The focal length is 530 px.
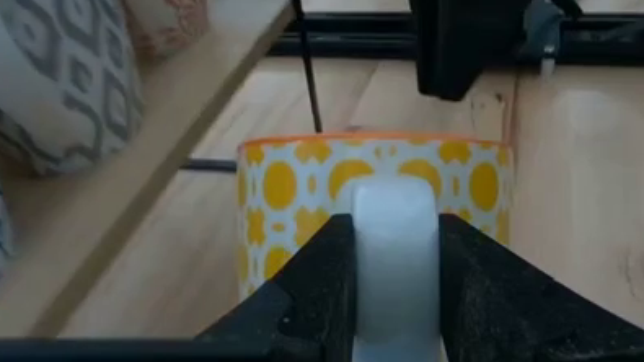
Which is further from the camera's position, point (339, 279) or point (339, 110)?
point (339, 110)

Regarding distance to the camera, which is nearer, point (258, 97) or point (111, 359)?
point (111, 359)

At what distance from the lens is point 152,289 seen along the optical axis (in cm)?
37.1

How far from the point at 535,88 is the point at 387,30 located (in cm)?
18.7

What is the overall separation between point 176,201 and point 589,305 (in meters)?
0.399

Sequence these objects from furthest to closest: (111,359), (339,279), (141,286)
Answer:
(141,286) > (339,279) > (111,359)

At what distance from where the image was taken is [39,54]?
0.184m

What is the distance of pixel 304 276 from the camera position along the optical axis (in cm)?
7.8

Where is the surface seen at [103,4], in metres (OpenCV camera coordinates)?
(-0.086, -0.070, 0.210)

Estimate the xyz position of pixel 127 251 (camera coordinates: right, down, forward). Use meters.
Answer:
(-0.142, 0.052, 0.401)

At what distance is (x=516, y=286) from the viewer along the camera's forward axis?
73 millimetres

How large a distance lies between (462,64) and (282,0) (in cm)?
16.1

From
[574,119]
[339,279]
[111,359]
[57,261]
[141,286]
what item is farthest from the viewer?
[574,119]

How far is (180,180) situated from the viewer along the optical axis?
18.06 inches

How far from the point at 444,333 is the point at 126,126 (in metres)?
0.187

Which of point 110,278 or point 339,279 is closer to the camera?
point 339,279

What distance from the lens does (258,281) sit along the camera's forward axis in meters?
0.136

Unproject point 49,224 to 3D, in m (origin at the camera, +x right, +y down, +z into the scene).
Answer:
(-0.103, 0.016, 0.207)

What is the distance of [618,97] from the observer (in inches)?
17.41

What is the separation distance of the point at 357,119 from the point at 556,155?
174 millimetres

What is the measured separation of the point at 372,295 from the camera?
0.097 m

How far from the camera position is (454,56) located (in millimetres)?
224

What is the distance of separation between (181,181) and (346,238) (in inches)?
15.09
